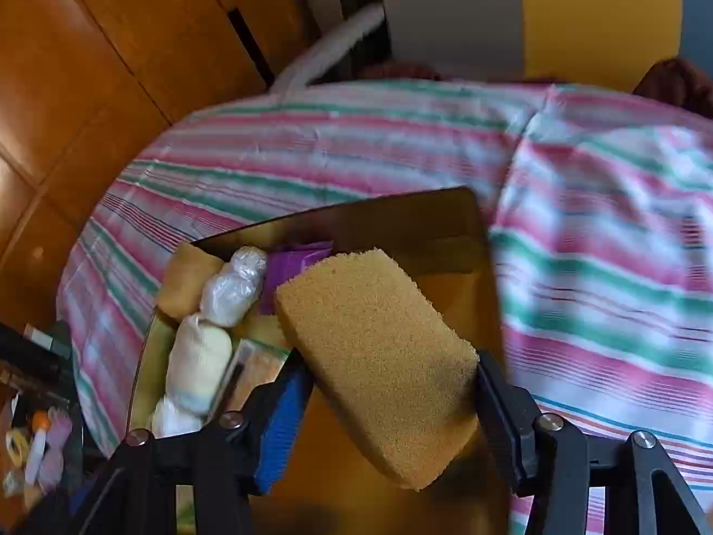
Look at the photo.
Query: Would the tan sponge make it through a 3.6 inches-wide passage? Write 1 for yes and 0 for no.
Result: 1
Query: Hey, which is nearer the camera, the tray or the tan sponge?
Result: tan sponge
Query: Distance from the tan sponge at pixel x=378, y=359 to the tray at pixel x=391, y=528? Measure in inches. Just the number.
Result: 5.6
